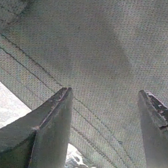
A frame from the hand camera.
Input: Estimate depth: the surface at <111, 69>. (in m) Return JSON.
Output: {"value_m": 0.162}
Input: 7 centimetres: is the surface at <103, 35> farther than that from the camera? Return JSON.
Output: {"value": true}
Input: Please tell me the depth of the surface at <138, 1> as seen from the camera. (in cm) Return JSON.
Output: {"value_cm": 13.4}
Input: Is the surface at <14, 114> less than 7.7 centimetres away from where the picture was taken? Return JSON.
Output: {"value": false}
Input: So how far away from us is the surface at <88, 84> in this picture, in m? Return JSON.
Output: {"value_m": 0.170}
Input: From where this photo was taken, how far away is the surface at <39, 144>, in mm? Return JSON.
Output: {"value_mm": 85}
